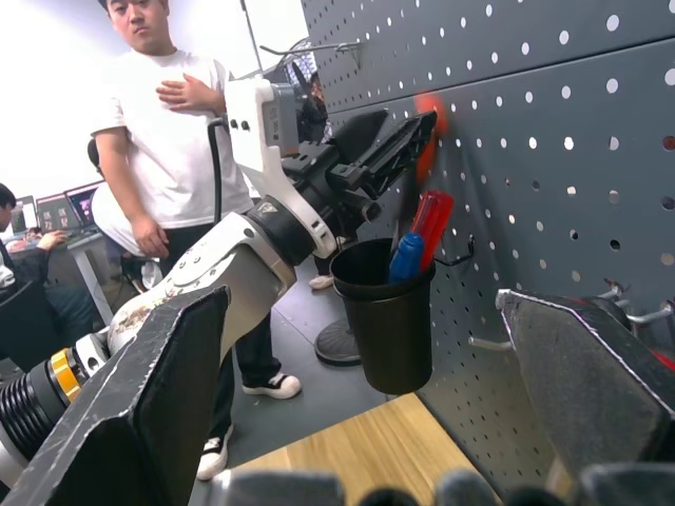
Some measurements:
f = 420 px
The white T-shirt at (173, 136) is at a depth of 110 cm.
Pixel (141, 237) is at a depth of 106 cm.
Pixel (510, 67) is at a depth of 22 cm.
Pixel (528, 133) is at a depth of 23 cm.
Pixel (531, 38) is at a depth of 21 cm.
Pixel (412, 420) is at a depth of 53 cm.
